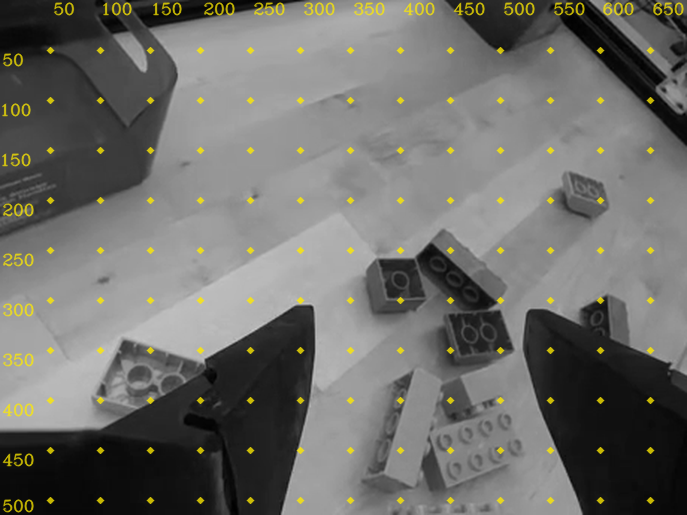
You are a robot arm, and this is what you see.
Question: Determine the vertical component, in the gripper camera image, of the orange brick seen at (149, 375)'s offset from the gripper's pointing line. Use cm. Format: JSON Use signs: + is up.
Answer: {"up_cm": -8.9}

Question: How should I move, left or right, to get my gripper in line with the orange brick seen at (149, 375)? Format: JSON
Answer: {"value": "left"}

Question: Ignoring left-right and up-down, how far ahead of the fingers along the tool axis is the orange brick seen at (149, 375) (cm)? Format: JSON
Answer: {"value_cm": 11.3}

